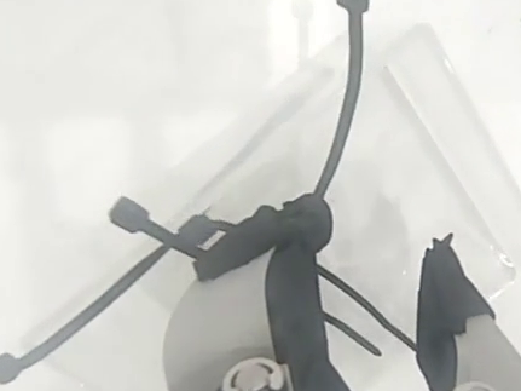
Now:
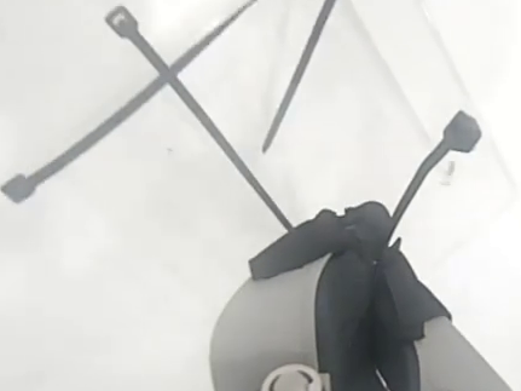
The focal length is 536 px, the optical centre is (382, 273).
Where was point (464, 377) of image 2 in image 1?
moved
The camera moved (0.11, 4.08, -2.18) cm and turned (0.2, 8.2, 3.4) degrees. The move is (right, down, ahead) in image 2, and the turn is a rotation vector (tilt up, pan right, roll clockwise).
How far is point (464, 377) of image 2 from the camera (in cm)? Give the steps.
In image 1: it moved, so can't triangulate
Depth ~ 10.1 cm
